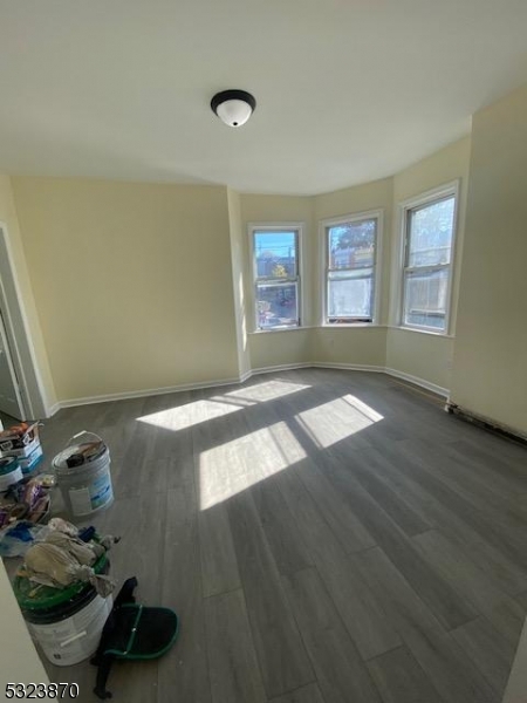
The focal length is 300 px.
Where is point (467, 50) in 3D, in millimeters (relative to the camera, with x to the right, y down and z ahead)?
(1203, -1769, 1765)

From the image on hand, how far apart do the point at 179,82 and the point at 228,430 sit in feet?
8.84

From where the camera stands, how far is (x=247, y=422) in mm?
3109

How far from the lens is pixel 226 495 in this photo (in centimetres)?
206

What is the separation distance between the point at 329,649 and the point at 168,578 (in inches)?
31.5

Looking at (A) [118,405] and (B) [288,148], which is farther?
(A) [118,405]

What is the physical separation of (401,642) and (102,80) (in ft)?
10.7

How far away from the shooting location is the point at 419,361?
12.5 ft

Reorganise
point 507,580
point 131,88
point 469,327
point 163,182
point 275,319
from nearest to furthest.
point 507,580 < point 131,88 < point 469,327 < point 163,182 < point 275,319

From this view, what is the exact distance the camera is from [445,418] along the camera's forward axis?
2.97 metres

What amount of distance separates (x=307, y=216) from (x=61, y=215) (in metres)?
3.17

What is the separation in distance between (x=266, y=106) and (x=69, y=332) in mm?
3188

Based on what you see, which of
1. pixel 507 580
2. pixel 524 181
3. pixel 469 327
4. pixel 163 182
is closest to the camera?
pixel 507 580

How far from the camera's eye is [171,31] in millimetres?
1514

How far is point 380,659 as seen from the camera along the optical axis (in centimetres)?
112

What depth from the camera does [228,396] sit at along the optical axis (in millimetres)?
3848

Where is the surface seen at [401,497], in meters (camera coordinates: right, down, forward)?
(0.89, 0.95, 1.94)

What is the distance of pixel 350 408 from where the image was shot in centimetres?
331

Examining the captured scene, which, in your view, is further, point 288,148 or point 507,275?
point 288,148

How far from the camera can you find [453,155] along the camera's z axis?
119 inches

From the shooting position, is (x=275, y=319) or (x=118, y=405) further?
(x=275, y=319)

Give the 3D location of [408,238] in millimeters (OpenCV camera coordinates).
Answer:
(1864, -1457, 3863)

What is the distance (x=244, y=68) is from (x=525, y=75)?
6.31 feet
